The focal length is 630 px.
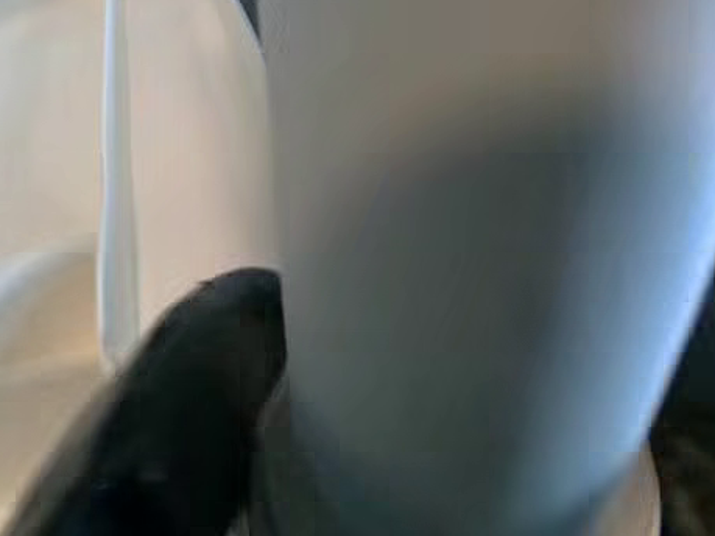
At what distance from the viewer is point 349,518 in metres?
0.063

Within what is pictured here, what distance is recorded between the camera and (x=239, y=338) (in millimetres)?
74

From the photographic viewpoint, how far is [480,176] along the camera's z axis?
0.145 feet

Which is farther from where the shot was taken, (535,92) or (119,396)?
(119,396)

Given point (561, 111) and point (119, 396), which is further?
point (119, 396)

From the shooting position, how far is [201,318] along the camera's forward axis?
2.88 inches

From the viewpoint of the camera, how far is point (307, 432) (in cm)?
6.3

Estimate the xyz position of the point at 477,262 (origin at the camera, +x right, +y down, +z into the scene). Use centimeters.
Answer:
(1.0, -0.1, 4.9)

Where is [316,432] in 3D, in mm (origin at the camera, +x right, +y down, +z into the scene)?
(-4, 16, 62)

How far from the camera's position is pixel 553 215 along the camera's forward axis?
0.047 m

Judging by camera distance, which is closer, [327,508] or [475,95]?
[475,95]

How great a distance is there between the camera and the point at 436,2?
0.117 ft

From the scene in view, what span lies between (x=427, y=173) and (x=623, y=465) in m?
0.035

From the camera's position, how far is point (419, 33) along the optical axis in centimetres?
3.7

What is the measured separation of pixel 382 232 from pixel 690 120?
2.6 cm

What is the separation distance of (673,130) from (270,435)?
0.048m

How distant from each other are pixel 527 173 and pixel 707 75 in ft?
0.064

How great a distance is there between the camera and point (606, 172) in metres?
0.047

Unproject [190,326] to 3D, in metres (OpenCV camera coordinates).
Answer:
(-0.018, 0.006, 0.071)
